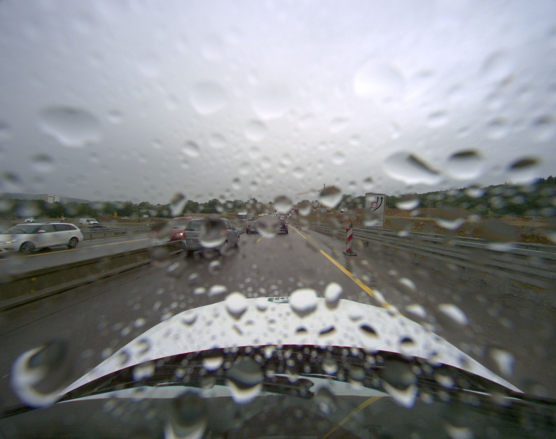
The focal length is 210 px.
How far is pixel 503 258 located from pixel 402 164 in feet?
28.7

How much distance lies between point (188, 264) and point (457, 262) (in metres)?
8.28

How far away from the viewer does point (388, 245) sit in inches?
354

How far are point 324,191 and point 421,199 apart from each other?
6.15 metres

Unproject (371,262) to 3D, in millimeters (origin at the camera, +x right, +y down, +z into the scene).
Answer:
(3762, 1813, 8732)

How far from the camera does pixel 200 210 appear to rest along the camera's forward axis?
26.0ft

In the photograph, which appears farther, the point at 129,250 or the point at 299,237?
the point at 299,237

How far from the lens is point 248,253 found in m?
9.36

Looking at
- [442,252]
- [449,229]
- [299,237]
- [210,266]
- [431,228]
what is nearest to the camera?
[442,252]

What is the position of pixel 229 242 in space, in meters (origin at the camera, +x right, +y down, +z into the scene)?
(-2.05, 0.95, 8.16)

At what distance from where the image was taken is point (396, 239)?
8.40 m

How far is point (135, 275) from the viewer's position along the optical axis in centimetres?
684

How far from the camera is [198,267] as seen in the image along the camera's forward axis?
7822mm

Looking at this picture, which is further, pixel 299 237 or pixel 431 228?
pixel 299 237

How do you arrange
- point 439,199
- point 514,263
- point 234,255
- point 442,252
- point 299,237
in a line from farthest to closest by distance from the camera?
point 299,237
point 439,199
point 234,255
point 442,252
point 514,263

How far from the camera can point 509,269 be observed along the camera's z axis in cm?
416

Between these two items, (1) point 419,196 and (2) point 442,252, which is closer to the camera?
(2) point 442,252

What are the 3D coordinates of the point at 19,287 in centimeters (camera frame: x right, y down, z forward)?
(-475, 123, 377)

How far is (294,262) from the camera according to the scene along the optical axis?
7.28 metres

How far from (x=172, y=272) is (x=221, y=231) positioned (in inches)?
87.5

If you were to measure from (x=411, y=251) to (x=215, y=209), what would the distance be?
7.37m

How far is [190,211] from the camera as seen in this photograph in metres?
7.96

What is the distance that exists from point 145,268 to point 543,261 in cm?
963
